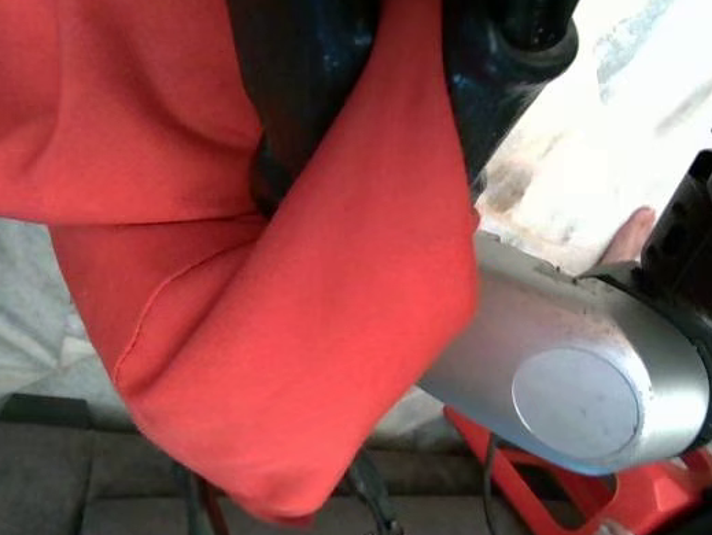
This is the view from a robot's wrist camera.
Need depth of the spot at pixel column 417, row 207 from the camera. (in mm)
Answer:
60 millimeters
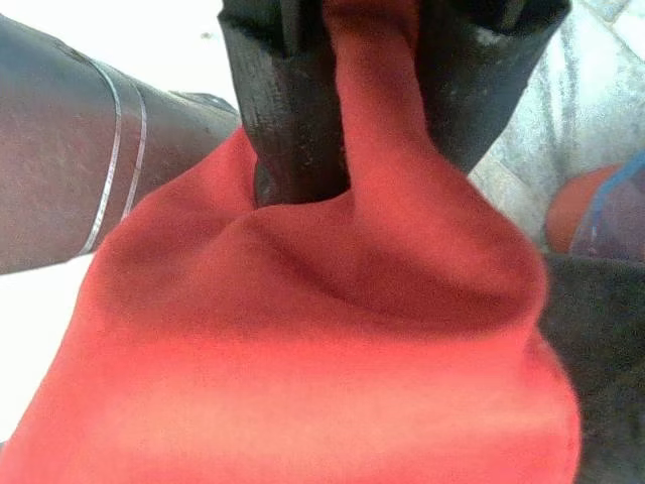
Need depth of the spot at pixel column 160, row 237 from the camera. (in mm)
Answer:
70 millimeters
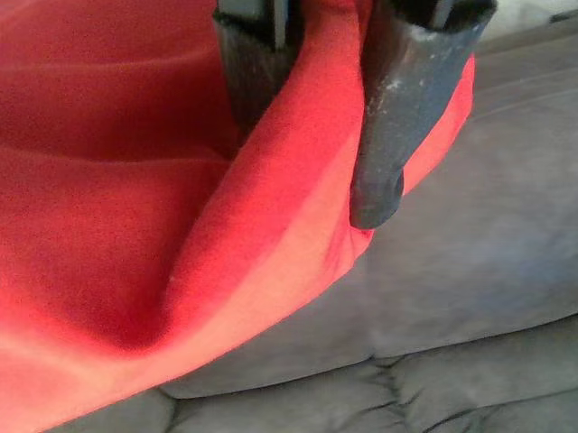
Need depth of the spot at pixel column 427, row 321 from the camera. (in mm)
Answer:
664 millimeters
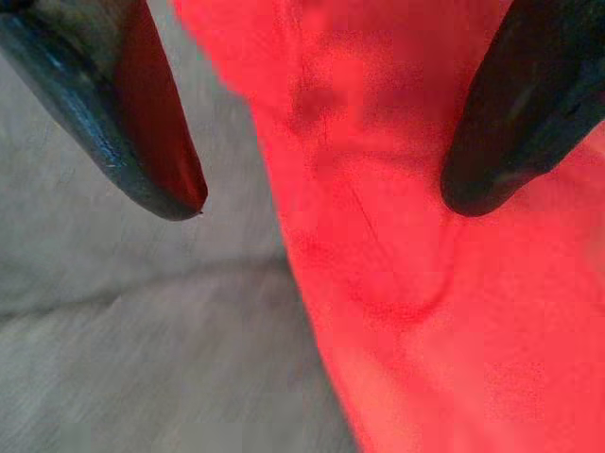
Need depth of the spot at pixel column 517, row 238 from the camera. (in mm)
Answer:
101 millimeters
